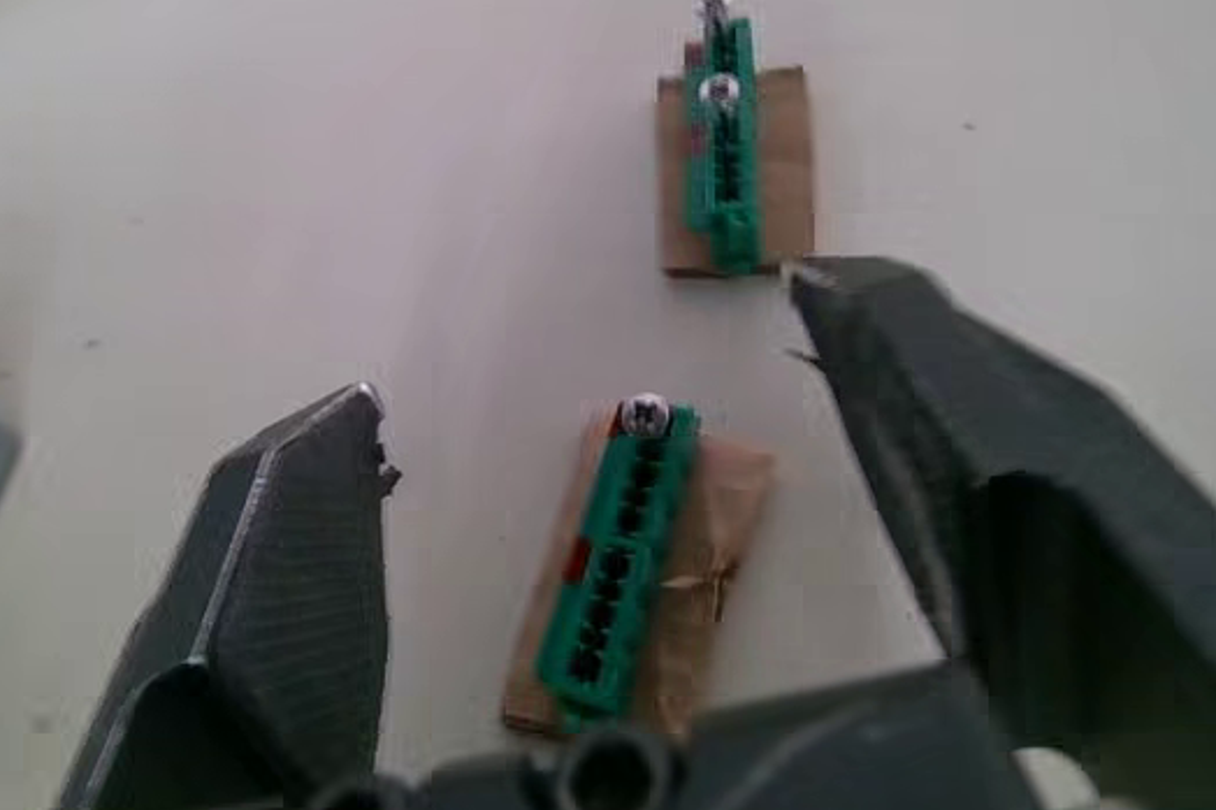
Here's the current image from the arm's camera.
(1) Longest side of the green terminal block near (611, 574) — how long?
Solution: 44 mm
